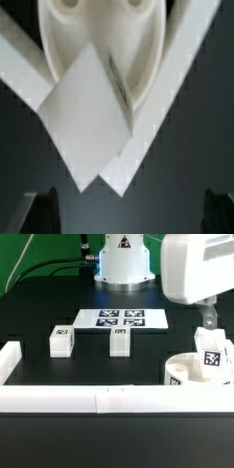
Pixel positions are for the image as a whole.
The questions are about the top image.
Q: In three-dimensional space, how far apart are the spot at pixel <171, 173> and the seat at <100, 21>? (Unit: mm) No need to be exact.
A: 135 mm.
Q: Tell me which of the spot at pixel <66, 76> and the seat at <100, 21> sits nearer to the lens.
A: The spot at pixel <66, 76>.
Q: what is distance between the spot at pixel <213, 40> and the spot at pixel <200, 88>
(Unit: mm) No need to be exact.
A: 31 mm.
Q: Does the spot at pixel <173, 115> lie farther from the camera than the spot at pixel <30, 10>?
A: Yes.
Q: Not the pixel distance, the real one: how far is the spot at pixel <173, 115> from the spot at pixel <21, 218>? (Unit: mm) No need to be exact.
A: 166 mm.
Q: Next, the distance between the spot at pixel <30, 10> and the spot at pixel <66, 76>. (Unit: mm) No need to be exact.
A: 106 mm.
Q: depth check: the spot at pixel <21, 218> vs the spot at pixel <171, 173>, which is farther
A: The spot at pixel <171, 173>.
